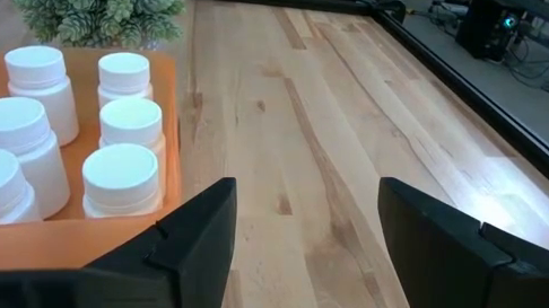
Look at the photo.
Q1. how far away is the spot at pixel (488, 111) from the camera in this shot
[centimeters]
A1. ~44.2 cm

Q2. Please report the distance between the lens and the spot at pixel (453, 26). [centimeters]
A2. ~369.4 cm

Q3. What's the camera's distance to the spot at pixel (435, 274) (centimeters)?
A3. ~7.8 cm

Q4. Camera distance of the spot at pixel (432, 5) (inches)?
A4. ~166.6 in

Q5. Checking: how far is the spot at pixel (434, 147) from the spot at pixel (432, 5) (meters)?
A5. ~4.564 m

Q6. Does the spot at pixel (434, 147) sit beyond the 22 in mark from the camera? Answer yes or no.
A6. no

